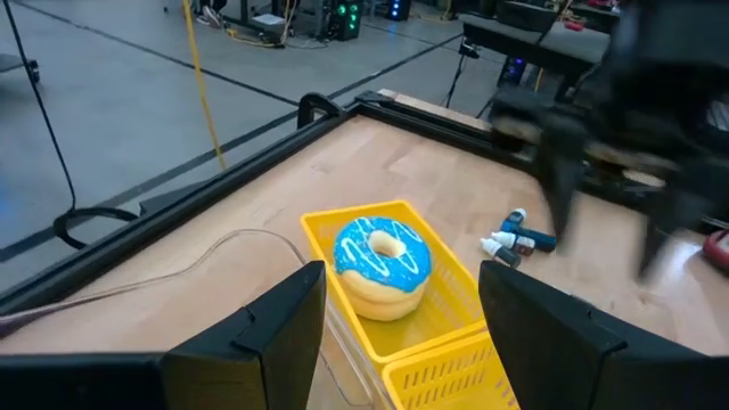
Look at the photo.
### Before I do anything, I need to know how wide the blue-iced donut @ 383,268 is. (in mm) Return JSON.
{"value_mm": 77}

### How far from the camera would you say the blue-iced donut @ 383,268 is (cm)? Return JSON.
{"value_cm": 28.4}

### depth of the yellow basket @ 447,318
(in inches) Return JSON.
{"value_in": 12.5}

